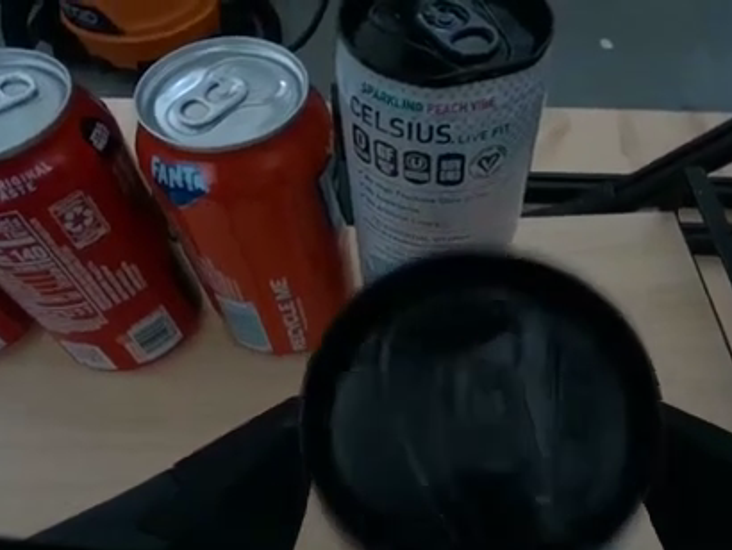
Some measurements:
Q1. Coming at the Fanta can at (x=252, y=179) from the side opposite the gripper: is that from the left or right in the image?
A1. Left.

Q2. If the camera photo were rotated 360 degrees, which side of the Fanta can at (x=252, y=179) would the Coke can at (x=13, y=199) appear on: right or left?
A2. Left.

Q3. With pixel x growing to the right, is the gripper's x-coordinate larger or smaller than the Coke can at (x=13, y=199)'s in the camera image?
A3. Larger.

